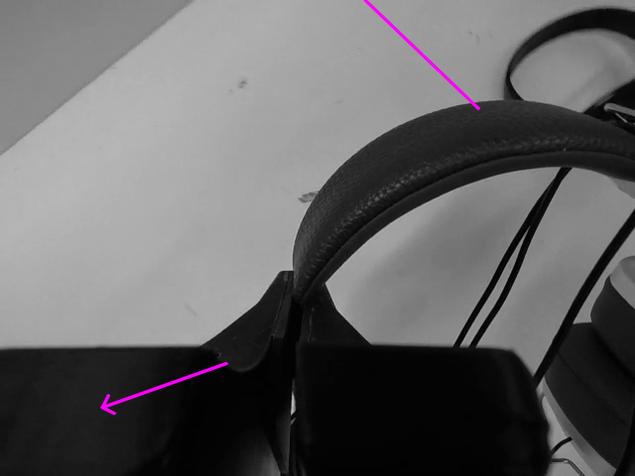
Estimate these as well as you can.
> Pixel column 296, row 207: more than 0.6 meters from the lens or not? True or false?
False.
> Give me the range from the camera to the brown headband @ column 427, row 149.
0.095 meters.
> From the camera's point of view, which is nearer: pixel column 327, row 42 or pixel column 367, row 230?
Pixel column 367, row 230.
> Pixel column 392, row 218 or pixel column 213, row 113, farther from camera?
Pixel column 213, row 113.
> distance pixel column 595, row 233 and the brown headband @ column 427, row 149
0.366 meters.
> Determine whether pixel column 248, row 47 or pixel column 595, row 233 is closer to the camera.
Pixel column 595, row 233.
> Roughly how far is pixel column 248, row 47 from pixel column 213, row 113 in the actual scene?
0.095 meters.
